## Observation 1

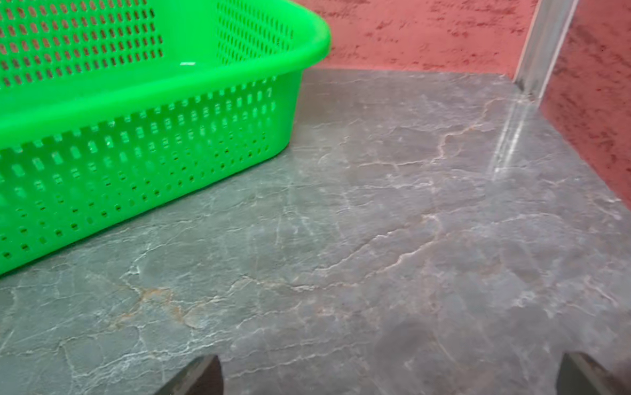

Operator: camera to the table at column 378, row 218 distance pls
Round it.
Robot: 10 inches
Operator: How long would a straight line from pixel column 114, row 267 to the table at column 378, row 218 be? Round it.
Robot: 7 inches
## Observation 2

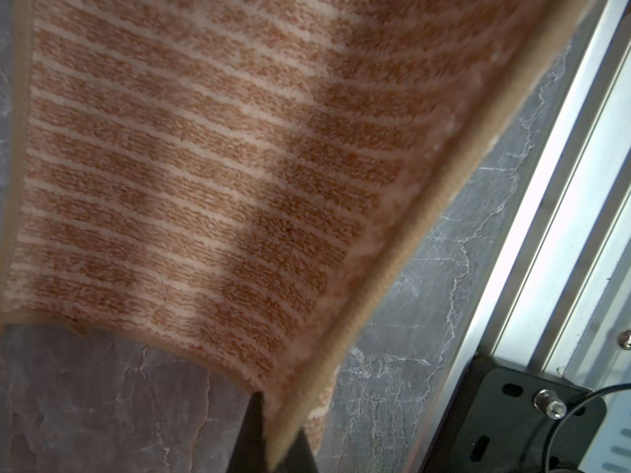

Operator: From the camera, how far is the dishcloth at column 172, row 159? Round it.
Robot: 5 inches
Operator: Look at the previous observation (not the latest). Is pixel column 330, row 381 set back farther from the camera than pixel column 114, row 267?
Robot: no
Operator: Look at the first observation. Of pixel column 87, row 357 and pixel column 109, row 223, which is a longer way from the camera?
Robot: pixel column 109, row 223
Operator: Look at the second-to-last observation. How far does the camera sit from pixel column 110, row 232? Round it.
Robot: 10 inches
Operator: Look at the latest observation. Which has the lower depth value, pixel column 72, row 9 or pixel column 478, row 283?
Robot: pixel column 72, row 9
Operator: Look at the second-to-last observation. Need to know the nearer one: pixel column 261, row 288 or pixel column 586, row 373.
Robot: pixel column 586, row 373
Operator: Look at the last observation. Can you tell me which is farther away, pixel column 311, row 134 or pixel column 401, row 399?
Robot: pixel column 401, row 399
